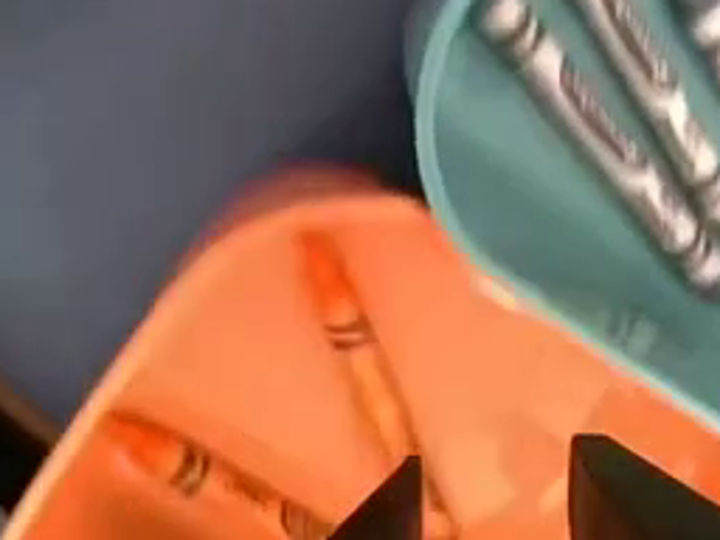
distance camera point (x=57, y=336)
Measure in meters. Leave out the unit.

0.188

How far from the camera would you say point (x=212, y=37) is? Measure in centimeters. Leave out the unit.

16.9

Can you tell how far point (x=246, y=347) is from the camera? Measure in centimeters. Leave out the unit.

19.2

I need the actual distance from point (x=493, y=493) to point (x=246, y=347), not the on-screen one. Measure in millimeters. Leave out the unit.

72

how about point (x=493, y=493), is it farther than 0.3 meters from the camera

Nope.

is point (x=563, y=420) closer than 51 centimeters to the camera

Yep.

